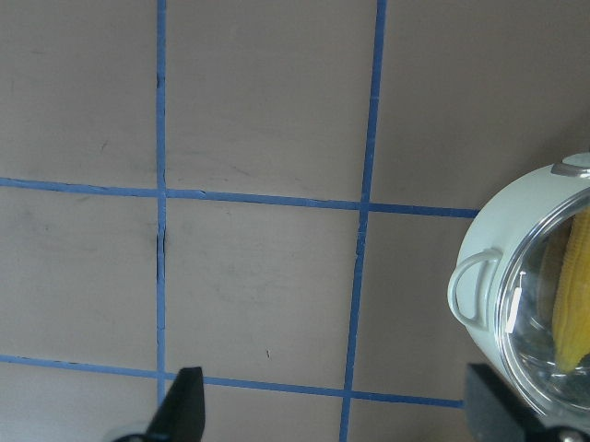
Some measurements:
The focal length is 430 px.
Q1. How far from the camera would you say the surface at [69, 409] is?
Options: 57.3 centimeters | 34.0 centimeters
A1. 57.3 centimeters

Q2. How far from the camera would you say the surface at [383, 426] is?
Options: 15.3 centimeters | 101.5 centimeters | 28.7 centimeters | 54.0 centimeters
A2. 54.0 centimeters

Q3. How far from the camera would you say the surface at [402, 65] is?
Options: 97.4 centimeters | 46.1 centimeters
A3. 46.1 centimeters

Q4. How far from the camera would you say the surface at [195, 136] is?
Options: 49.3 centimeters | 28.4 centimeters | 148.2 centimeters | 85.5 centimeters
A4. 49.3 centimeters

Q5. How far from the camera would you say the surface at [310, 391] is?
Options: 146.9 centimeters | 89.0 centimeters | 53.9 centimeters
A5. 53.9 centimeters

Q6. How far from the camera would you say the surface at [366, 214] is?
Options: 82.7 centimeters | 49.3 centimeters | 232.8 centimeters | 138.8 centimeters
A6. 49.3 centimeters

